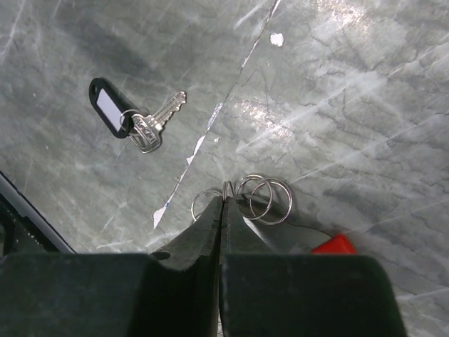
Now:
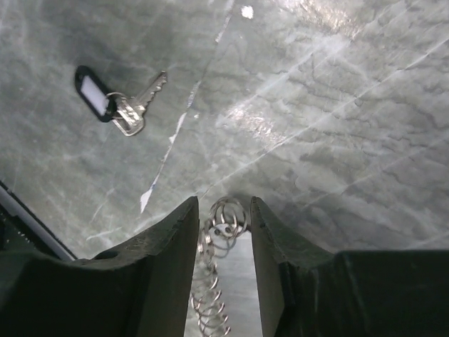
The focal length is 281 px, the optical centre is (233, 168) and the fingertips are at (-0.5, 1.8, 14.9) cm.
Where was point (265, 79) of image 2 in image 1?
[292, 110]
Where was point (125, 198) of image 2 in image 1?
[138, 212]
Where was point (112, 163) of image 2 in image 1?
[125, 178]
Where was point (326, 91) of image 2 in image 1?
[357, 128]
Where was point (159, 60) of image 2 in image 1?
[179, 79]
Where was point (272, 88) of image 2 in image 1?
[299, 120]
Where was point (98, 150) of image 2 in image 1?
[112, 163]
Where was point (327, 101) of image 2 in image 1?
[357, 138]
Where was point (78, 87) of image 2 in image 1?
[93, 99]
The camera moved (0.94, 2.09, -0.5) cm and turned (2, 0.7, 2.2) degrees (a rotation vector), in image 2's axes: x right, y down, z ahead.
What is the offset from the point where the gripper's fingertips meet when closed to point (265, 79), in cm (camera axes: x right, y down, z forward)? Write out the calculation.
In image 1: (292, 110)
Lens distortion: small
With the camera's turn undone = (292, 110) rotated by (-2, -0.7, -2.2) degrees = (286, 118)
Shift in y = 118 - 79 = 39 px
Pixels from centre = 118 - 168 = -50 px
Depth = (focal length * move down - pixels from centre * move ahead) / shift = (281 * 2.09 - (-50) * (-0.5)) / 39 = (587.29 - 25) / 39 = 562.29 / 39 = 14.4 cm
Right of the camera = (x - centre x) * depth / focal length = (265 - 233) * 14.4 / 281 = 1.6 cm
Down from the camera = (y - centre y) * depth / focal length = (79 - 168) * 14.4 / 281 = -4.6 cm
From the fingertips = (right, down, depth) - fingertips = (1.6, -4.6, 14.4) - (-0.5, 1.8, 14.9) = (2.1, -6.4, -0.5) cm
Would the fingertips close on that exact spot? no
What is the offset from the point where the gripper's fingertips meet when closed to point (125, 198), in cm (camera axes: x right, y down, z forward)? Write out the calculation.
In image 1: (138, 212)
Lens distortion: small
With the camera's turn undone = (138, 212) rotated by (-2, -0.7, -2.2) degrees = (136, 226)
Shift in y = 226 - 198 = 28 px
Pixels from centre = 226 - 168 = 58 px
Depth = (focal length * move down - pixels from centre * move ahead) / shift = (281 * 2.09 - 58 * (-0.5)) / 28 = (587.29 - (-29)) / 28 = 616.29 / 28 = 22.0 cm
Right of the camera = (x - centre x) * depth / focal length = (125 - 233) * 22.0 / 281 = -8.5 cm
Down from the camera = (y - centre y) * depth / focal length = (198 - 168) * 22.0 / 281 = 2.3 cm
From the fingertips = (right, down, depth) - fingertips = (-8.5, 2.3, 22.0) - (-0.5, 1.8, 14.9) = (-8.0, 0.5, 7.1) cm
Would the fingertips close on that exact spot? no
